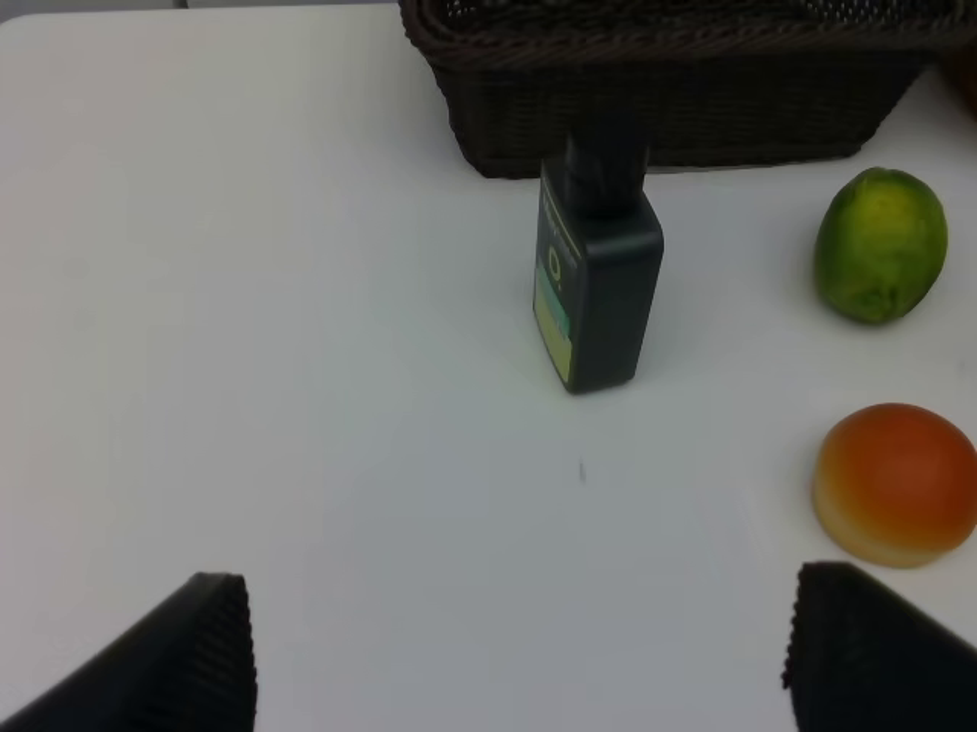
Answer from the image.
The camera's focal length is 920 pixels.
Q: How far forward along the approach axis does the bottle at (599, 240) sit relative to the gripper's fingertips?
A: Around 23.9 cm.
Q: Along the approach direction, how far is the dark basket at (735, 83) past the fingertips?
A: Around 38.5 cm.
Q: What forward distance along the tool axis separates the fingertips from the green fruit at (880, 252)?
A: Around 31.0 cm.
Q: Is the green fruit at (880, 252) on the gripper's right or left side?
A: Right.
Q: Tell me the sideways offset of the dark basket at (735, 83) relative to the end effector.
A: 11.8 cm to the right.
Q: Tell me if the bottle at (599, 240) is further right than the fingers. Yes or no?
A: Yes.
